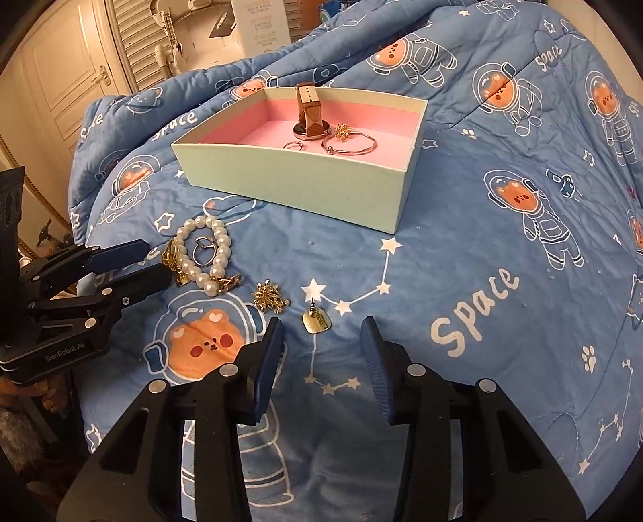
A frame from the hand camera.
**What depth would a depth sensor at the camera report for the spot at pixel (406, 229)?**
15.4 centimetres

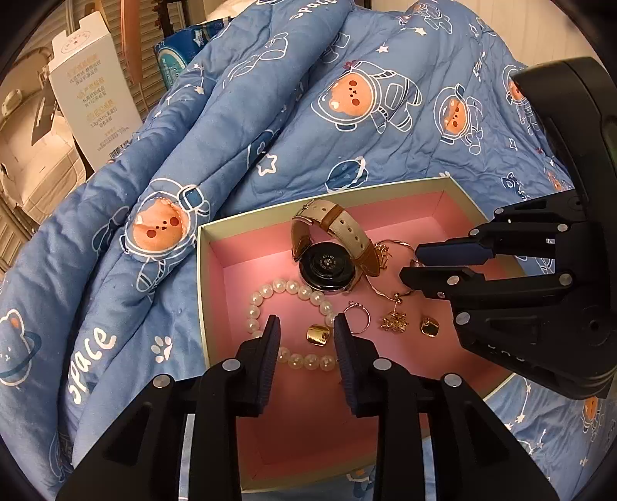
**What depth would a depth sensor at the camera report for the spot at pixel (331, 332)?**
14.6 centimetres

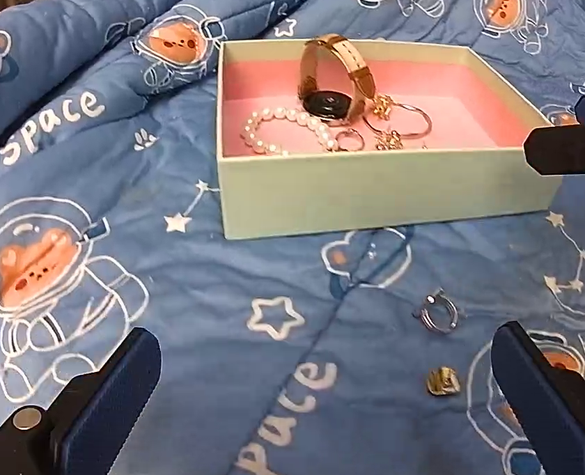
**What depth would a depth sensor at the camera report for the spot at pixel (347, 120)?**
28.3 centimetres

